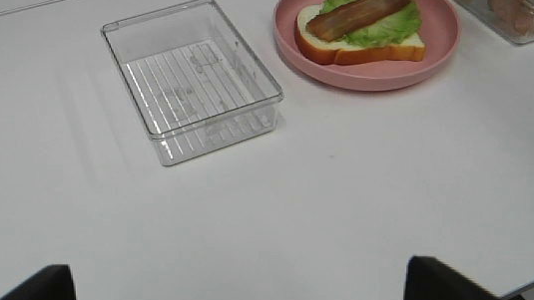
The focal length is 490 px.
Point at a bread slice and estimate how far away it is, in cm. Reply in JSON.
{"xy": [316, 50], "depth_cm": 54.6}
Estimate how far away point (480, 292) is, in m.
0.10
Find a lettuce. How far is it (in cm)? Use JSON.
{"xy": [396, 27], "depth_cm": 55.4}
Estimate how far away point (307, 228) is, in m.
0.42
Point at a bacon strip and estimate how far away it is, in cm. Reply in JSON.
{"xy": [363, 12], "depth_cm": 56.1}
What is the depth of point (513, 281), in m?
0.38
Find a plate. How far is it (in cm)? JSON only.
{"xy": [439, 32], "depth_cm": 56.5}
